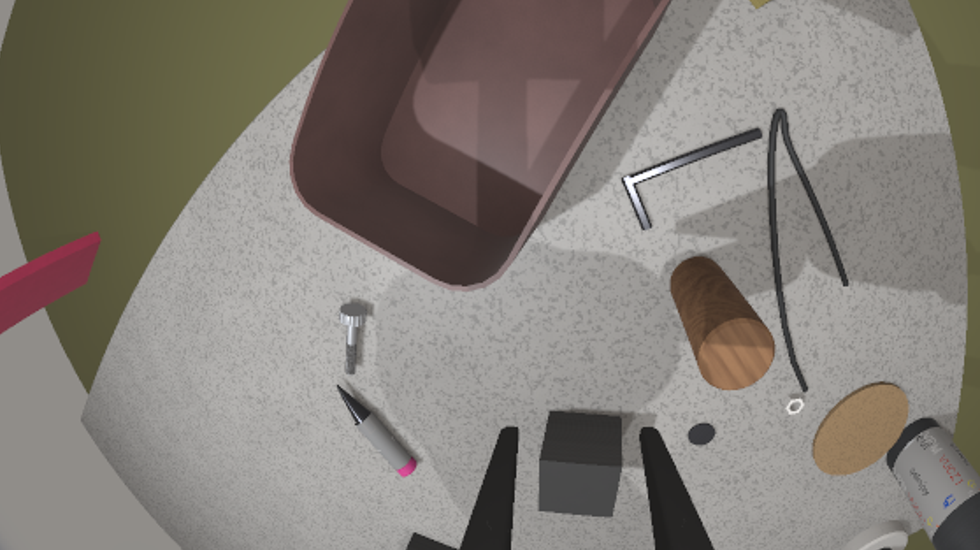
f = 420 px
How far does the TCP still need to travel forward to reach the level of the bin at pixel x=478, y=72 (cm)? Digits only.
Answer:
15.2
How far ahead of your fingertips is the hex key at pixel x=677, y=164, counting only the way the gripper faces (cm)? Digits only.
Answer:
13.1
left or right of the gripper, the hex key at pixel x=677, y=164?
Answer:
right
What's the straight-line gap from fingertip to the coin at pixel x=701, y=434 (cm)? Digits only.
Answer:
19.1
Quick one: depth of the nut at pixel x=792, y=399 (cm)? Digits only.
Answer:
24.8
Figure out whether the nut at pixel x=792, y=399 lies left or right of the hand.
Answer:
right
